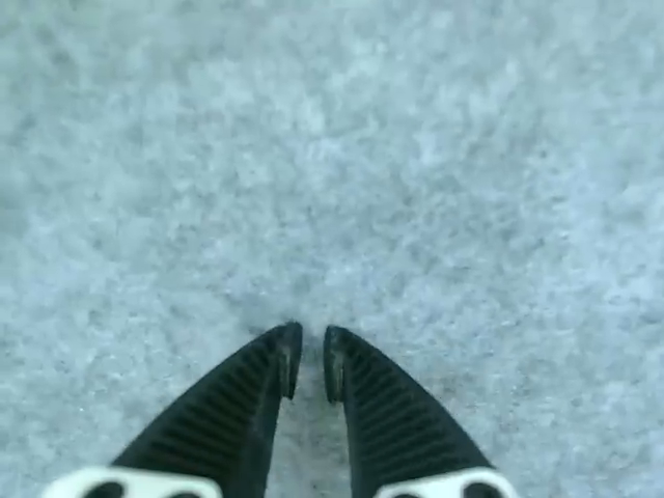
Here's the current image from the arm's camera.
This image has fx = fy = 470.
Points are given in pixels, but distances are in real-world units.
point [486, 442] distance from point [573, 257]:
5.9cm
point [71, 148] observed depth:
10.1cm
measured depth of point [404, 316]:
11.6cm
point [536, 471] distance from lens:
13.6cm
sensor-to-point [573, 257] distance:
10.8cm
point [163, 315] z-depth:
11.7cm
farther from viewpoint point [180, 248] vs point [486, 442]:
point [486, 442]
